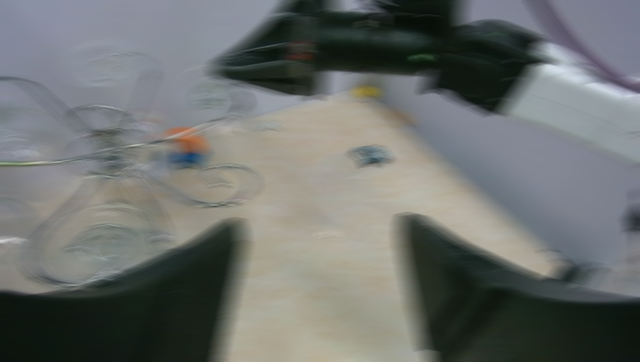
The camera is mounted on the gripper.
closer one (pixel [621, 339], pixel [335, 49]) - pixel [621, 339]
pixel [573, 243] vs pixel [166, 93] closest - pixel [166, 93]
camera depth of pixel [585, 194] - 68.5 centimeters
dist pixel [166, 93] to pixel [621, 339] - 71.1 centimeters
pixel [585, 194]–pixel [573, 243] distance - 12.9 centimeters
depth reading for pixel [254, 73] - 31.3 centimeters
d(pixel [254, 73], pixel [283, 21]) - 5.6 centimeters
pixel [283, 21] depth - 30.8 centimeters
